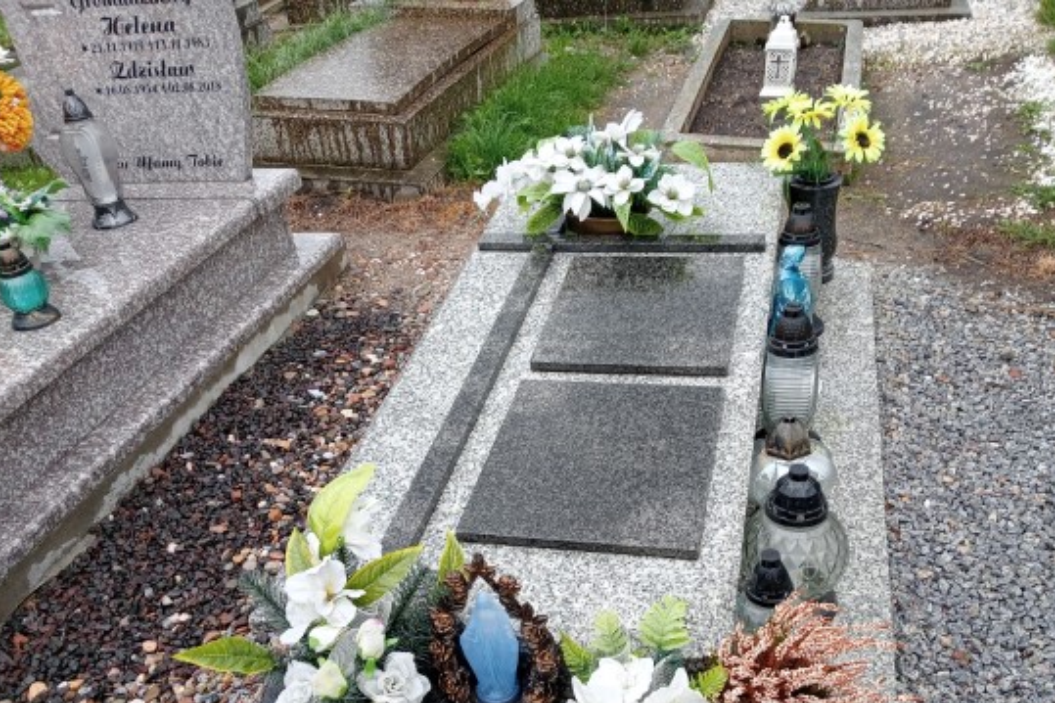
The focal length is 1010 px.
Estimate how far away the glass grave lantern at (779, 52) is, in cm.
447.8
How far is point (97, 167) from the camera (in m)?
2.655
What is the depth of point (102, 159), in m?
2.655
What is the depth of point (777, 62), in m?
4.405
